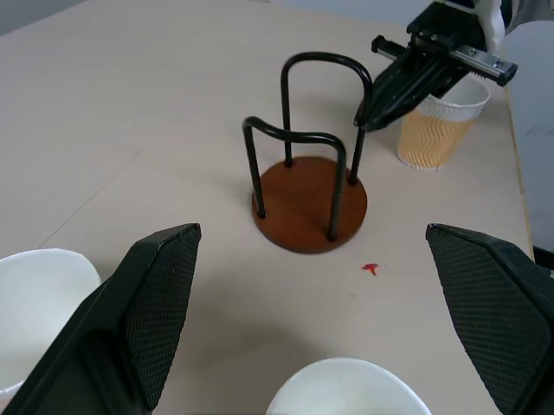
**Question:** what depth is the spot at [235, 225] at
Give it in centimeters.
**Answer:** Somewhere near 30.6 cm.

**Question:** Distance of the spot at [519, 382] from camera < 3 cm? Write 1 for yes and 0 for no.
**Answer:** 0

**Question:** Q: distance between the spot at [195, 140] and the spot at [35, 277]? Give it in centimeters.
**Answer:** Roughly 22.5 cm.

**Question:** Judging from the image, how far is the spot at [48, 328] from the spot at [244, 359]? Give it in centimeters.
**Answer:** About 13.4 cm, straight-line.

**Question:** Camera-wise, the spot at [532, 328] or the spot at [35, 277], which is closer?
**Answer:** The spot at [532, 328] is closer.

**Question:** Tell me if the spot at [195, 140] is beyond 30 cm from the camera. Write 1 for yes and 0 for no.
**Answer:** 1

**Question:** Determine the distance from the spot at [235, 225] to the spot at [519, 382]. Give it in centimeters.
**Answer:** Just about 25.7 cm.

